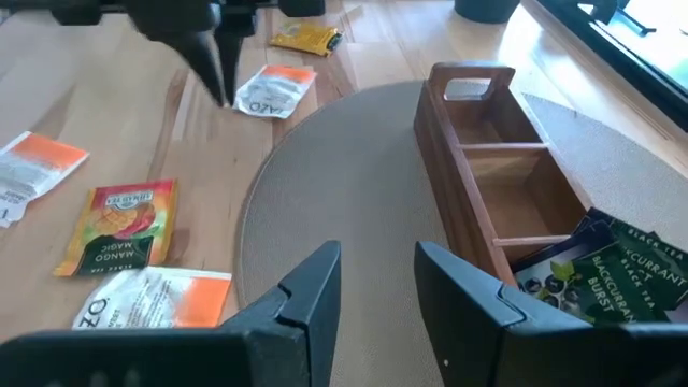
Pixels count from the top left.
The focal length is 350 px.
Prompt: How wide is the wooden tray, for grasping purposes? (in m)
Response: 0.091

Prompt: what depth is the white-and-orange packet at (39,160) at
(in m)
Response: 0.274

